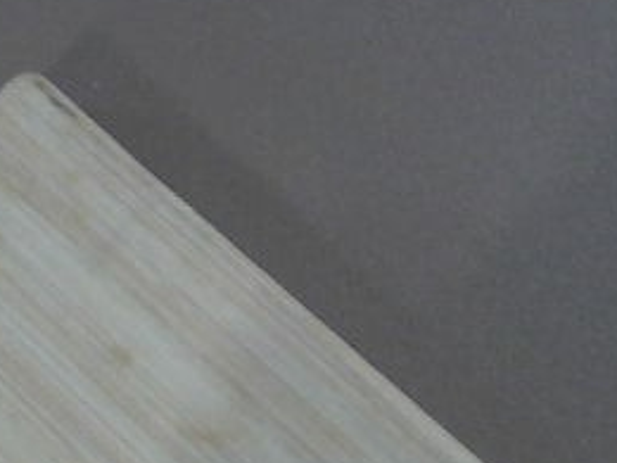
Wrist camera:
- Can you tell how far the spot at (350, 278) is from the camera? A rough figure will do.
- Approximately 19 centimeters.
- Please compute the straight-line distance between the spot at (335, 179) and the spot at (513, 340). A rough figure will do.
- Approximately 4 centimeters.
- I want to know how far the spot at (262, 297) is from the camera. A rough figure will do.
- Approximately 17 centimeters.
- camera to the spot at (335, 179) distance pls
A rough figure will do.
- Approximately 19 centimeters.
